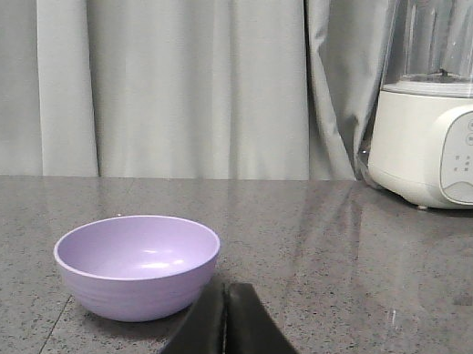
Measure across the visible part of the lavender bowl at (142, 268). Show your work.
Actual span ~ 11.5 cm
Edge pixels: (59, 268), (213, 268)
Span in pixels = 213 - 59 = 154 px
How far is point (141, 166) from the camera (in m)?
0.83
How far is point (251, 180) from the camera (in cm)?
83.1
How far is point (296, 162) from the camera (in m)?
0.83
